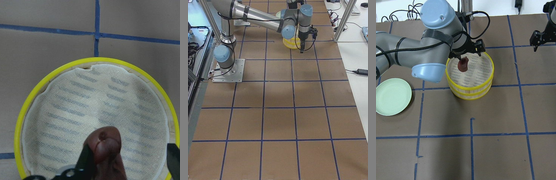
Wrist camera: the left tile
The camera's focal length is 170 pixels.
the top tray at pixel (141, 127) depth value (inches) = 11.0
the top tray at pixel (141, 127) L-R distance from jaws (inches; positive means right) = 1.1
